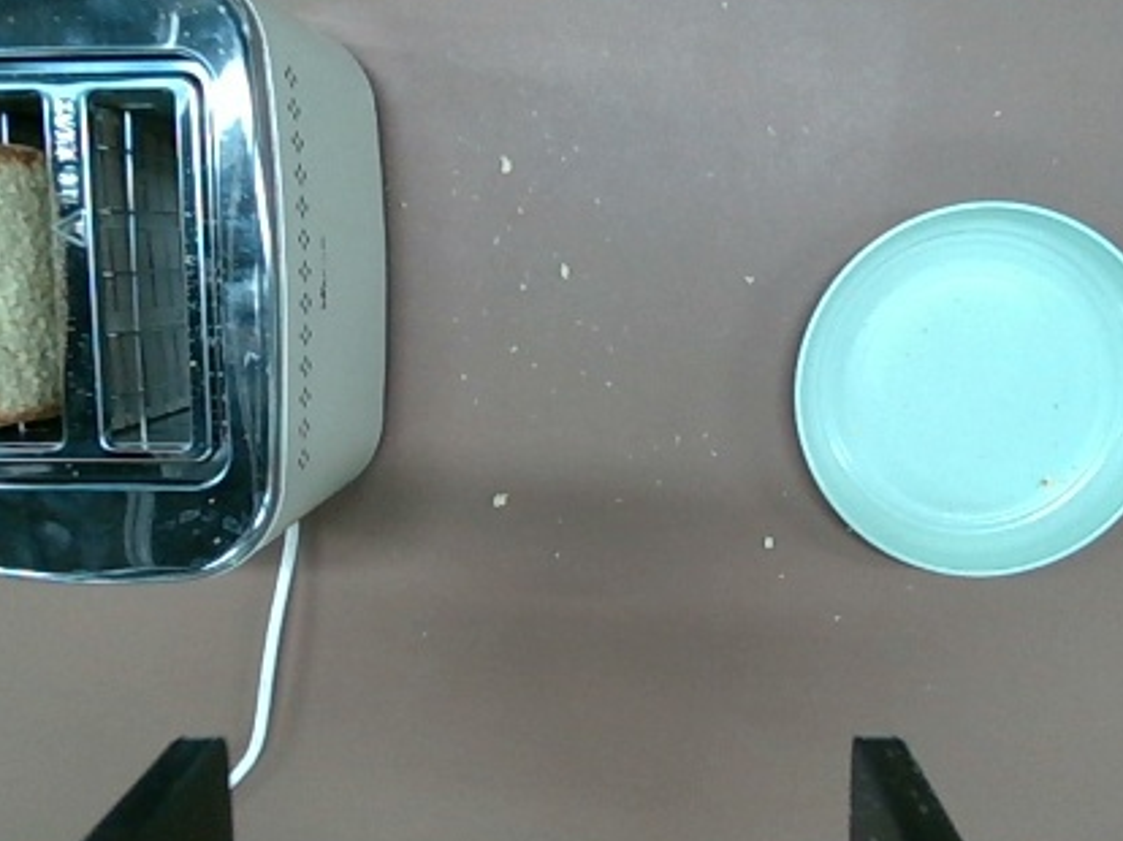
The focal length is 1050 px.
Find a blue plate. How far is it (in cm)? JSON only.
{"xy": [986, 370], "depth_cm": 56.3}
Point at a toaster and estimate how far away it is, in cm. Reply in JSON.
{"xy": [207, 131], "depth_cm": 39.1}
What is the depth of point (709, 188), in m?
0.56
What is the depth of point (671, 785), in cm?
60.2
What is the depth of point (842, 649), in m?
0.59
